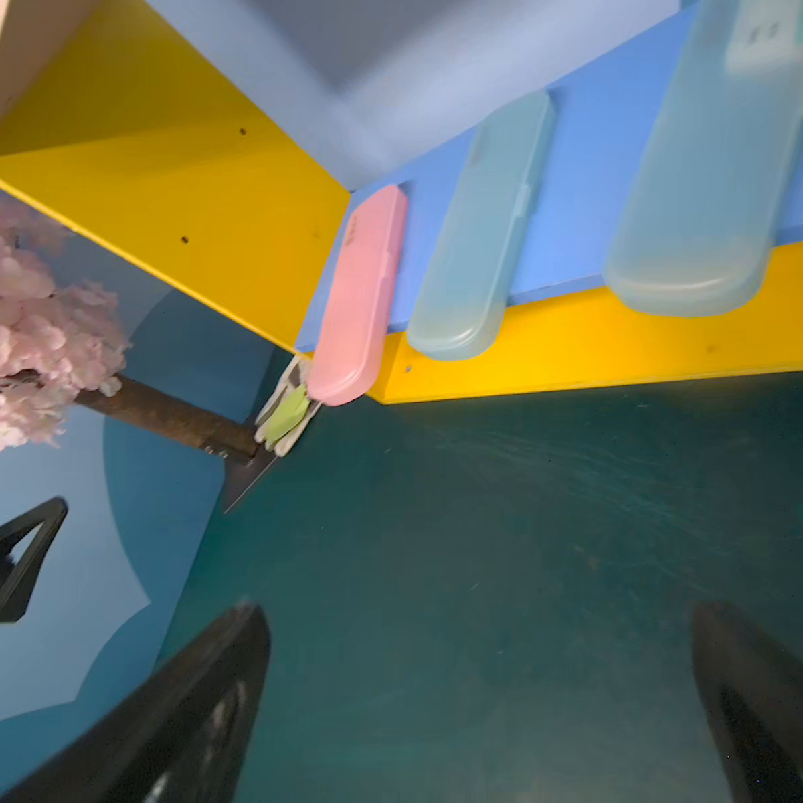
Query: Is the pink case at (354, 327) on the left or right of the gripper as seen in the photo?
Result: My answer: left.
Query: In the direction the gripper is pointing, how far off is the pink case?
Result: About 29.9 centimetres, forward only.
